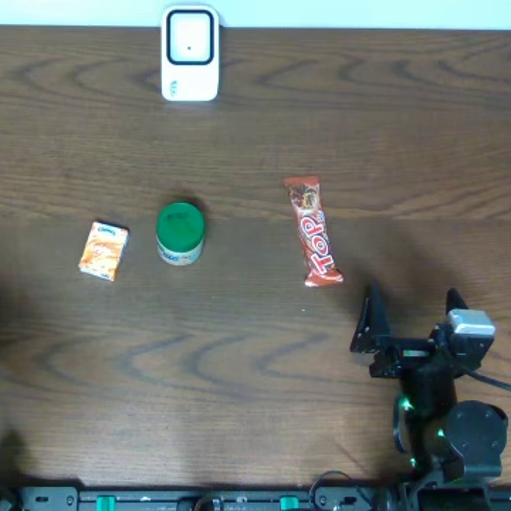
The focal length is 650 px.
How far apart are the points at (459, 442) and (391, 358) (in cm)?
12.2
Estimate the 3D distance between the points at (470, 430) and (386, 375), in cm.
14.7
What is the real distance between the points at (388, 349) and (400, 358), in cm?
2.1
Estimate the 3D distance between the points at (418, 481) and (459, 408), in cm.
10.0
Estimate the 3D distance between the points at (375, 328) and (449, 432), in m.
0.137
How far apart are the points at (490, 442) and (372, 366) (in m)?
0.164
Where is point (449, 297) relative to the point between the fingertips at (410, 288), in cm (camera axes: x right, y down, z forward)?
4.7, 1.0, 0.4
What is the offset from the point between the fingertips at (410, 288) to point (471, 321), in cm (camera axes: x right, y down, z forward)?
5.4, 3.5, -3.7
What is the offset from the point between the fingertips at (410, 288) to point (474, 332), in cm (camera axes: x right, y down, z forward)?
5.4, 4.6, -4.6
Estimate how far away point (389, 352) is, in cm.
69.6
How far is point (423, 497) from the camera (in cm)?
64.3
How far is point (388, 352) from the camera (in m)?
0.700
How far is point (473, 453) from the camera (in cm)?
58.4
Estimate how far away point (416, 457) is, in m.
0.671
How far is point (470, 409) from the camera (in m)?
0.601
